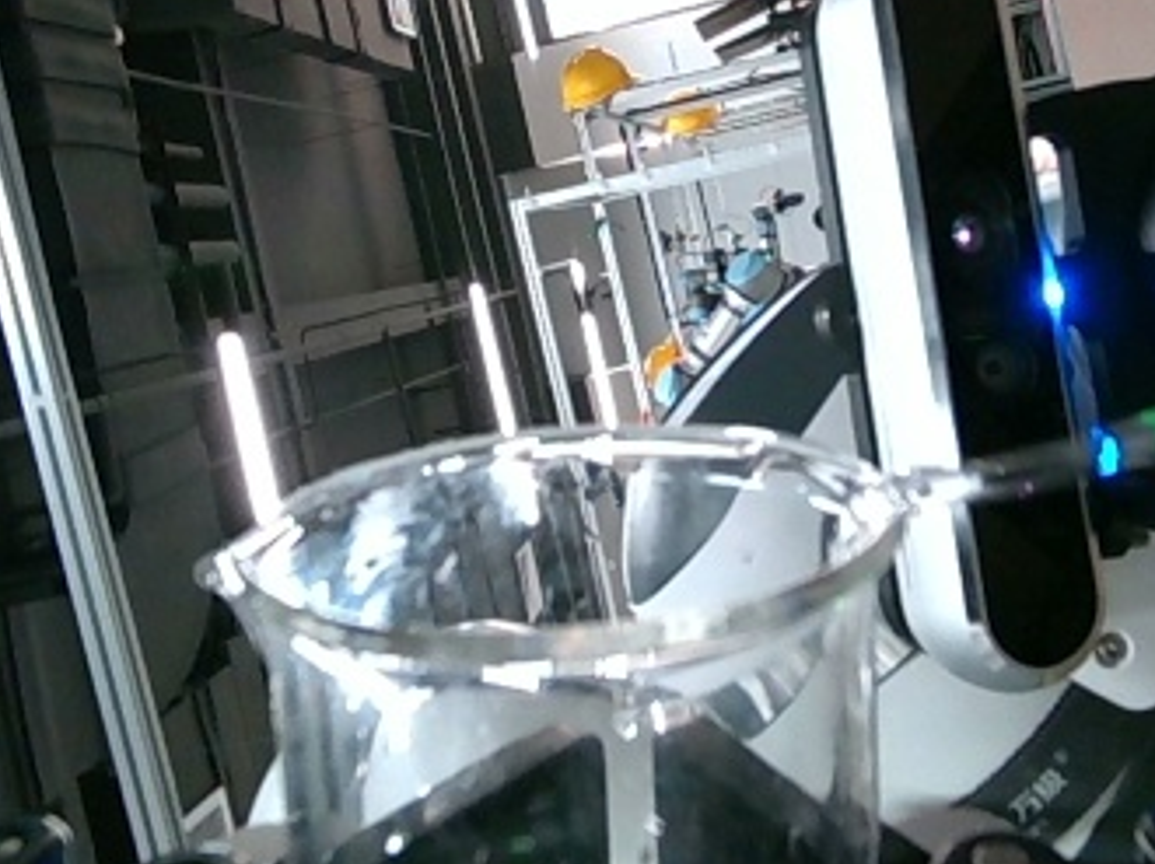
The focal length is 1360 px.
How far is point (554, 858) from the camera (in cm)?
9.3
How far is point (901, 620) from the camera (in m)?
0.248
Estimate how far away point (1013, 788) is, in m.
0.287
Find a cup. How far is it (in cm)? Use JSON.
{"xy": [572, 655], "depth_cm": 9.2}
